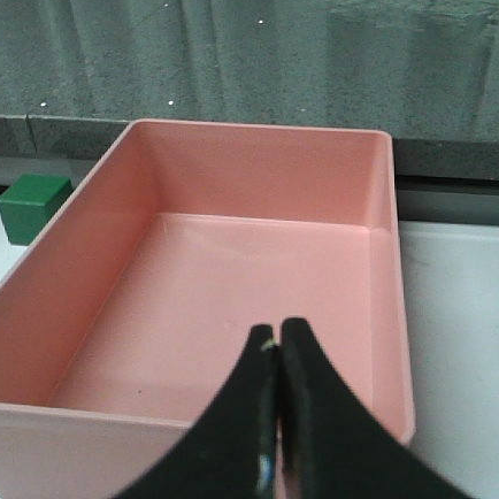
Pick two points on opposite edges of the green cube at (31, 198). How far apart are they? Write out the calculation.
Real span: about 6.4 cm
Opposite edges: (5, 229), (51, 176)
Span in pixels = sqrt((51 - 5)^2 + (229 - 176)^2) = 70 px
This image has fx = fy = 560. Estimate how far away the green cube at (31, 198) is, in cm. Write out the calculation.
Distance from the camera = focal length * real span / span in pixels = 560 * 6.4 / 70 = 51.2 cm
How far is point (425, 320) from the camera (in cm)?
44.9
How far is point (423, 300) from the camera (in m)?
0.467
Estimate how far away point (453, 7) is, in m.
0.903
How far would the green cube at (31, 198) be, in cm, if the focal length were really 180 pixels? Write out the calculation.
Distance from the camera = focal length * real span / span in pixels = 180 * 6.4 / 70 = 16.5 cm
